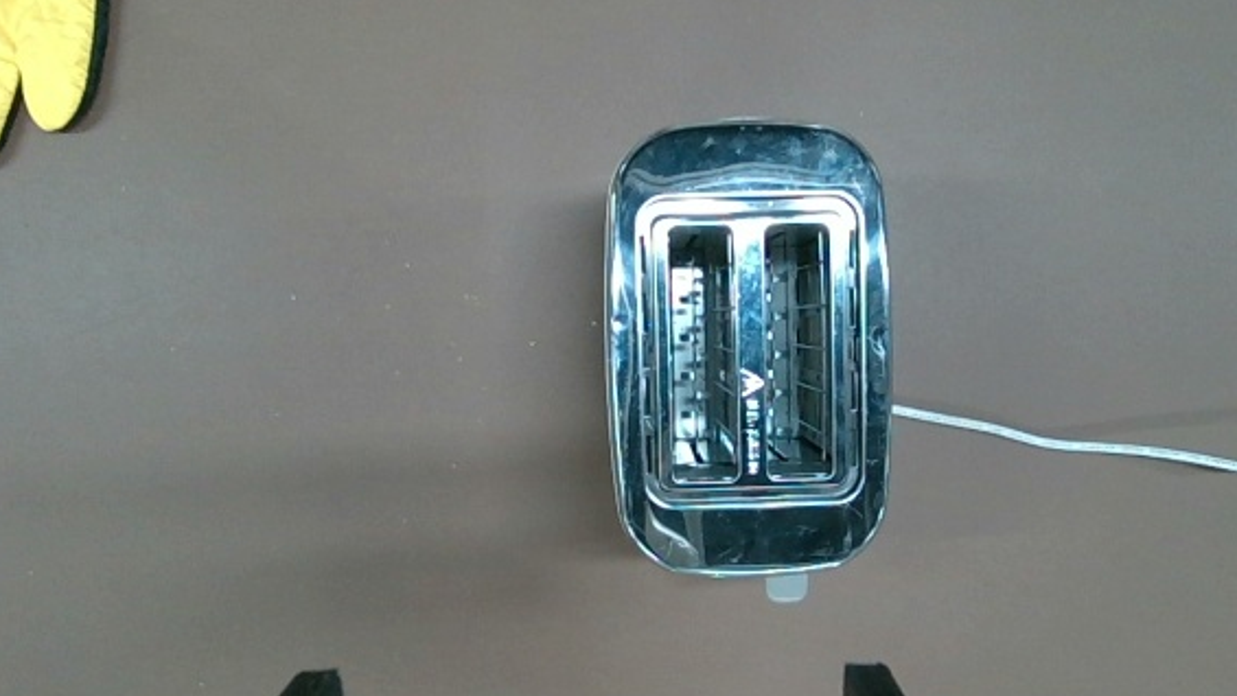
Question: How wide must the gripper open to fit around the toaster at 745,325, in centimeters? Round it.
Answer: 15 cm

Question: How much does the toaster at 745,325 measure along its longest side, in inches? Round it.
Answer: 10 in

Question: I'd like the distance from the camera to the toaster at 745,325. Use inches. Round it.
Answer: 18 in

